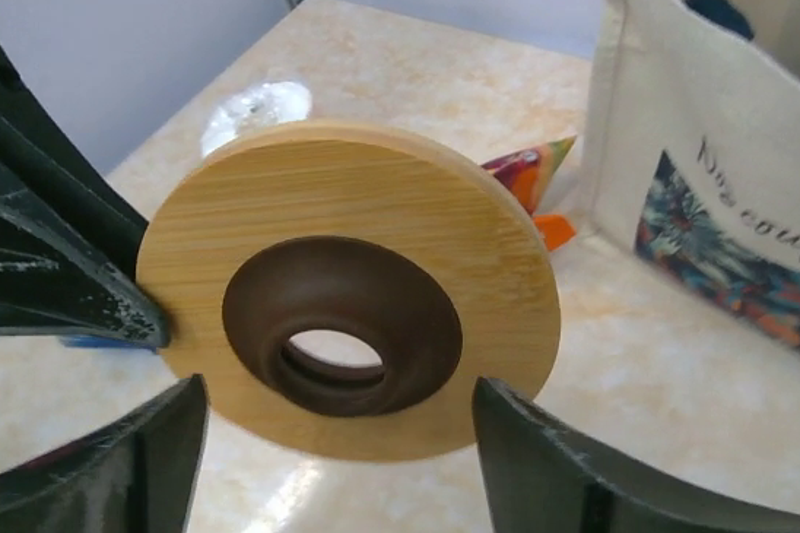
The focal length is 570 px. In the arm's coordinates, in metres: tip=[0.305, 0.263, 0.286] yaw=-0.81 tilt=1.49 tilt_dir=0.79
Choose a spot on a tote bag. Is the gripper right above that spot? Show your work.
Tote bag: pixel (702, 155)
Spot straight below the gripper: (373, 439)
Error right in the image ≈ 0.153 m
Error up in the image ≈ 0.152 m
Image right, in the arm's axes = (cos(yaw), sin(yaw)) = (cos(-0.81), sin(-0.81)) = (0.689, -0.724)
Image up, in the arm's axes = (-sin(yaw), cos(yaw)) = (0.724, 0.689)
Move = error right * image right + error up * image up = 0.153 * (0.689, -0.724) + 0.152 * (0.724, 0.689) = (0.215, -0.006) m
Target = tip + move = (0.305, 0.263) + (0.215, -0.006) = (0.520, 0.257) m
Length of the move = sqrt(0.215^2 + (-0.006)^2) = 0.215 m
Lined up (within 0.02 m)? 0.215 >= 0.02, so no
